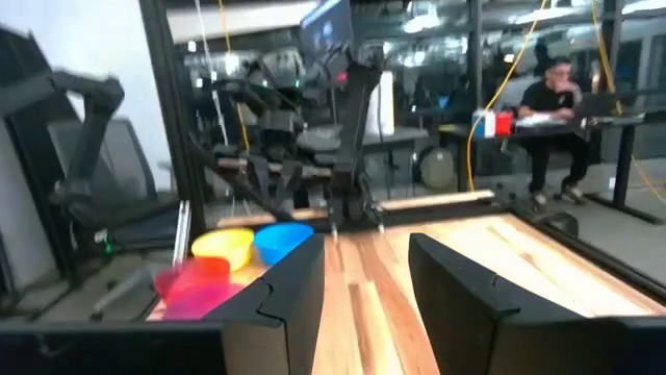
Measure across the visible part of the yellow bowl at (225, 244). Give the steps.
Physical size ≈ 11.7 cm
Edge pixels: (191, 250), (251, 250)
Size in the image = 251 - 191 = 60 px
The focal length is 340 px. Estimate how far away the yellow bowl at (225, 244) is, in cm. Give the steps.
Depth = focal length × physical size / size in the image = 340 × 11.7 / 60 = 66.3 cm
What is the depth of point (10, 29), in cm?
218.1
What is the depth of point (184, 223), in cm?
73.8
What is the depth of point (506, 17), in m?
3.041
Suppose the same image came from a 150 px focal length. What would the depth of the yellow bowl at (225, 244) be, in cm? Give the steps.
Depth = focal length × physical size / size in the image = 150 × 11.7 / 60 = 29.2 cm
